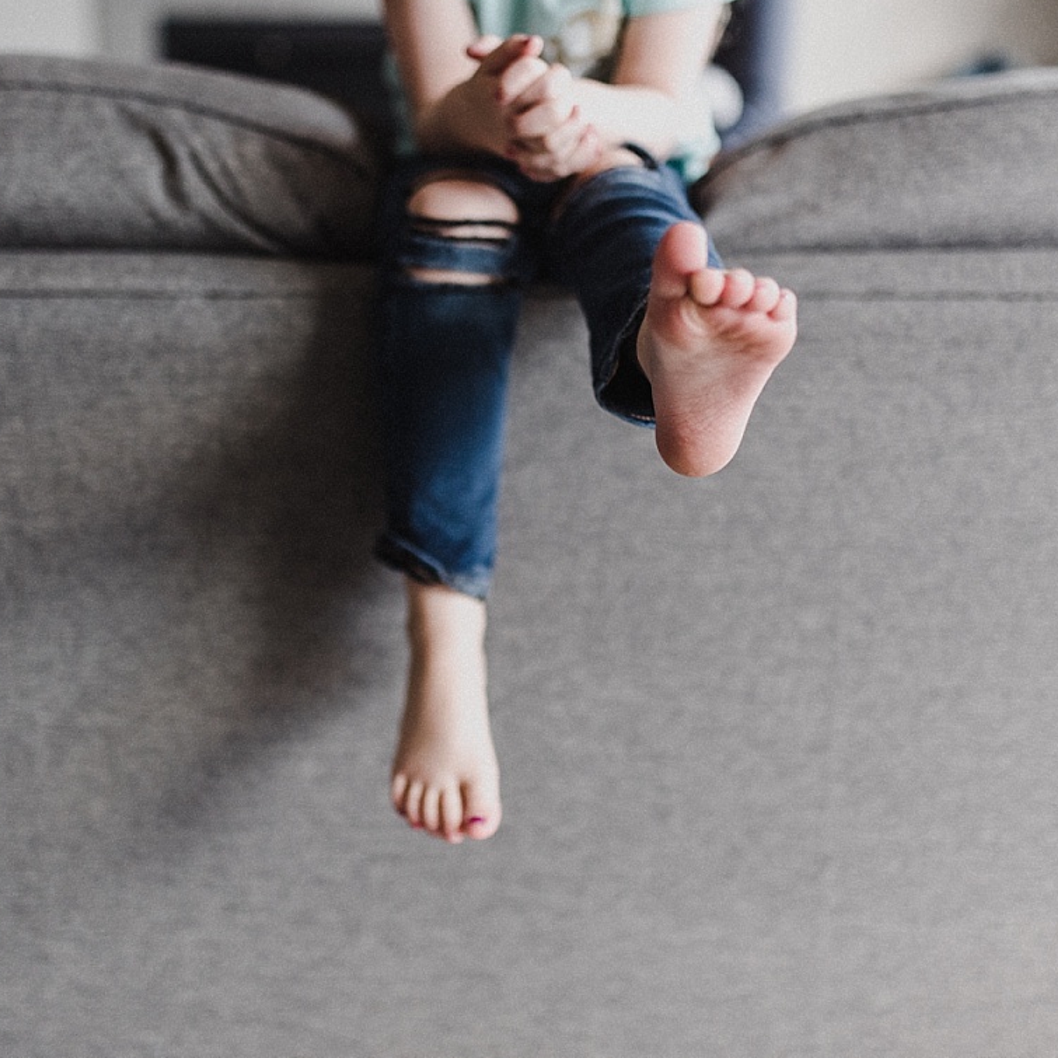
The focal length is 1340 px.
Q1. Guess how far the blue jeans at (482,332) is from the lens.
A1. 839 mm from the camera.

